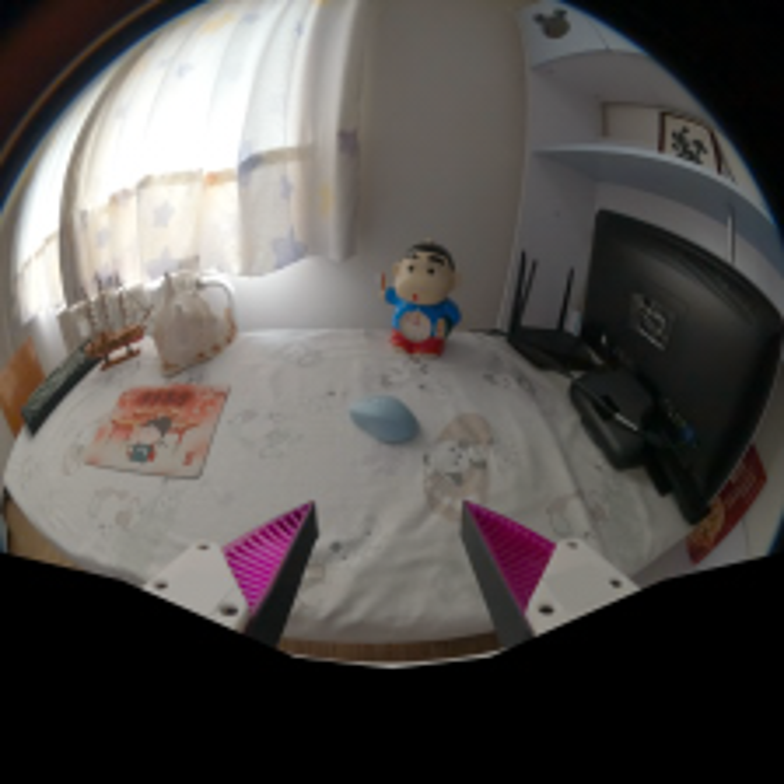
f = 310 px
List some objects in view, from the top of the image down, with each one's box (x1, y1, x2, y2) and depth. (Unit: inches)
cartoon boy figurine: [382, 242, 462, 357], 21.7 in
orange booklet: [84, 385, 228, 476], 14.4 in
light blue computer mouse: [350, 396, 420, 444], 16.0 in
cartoon boy figurine: [126, 416, 172, 462], 14.1 in

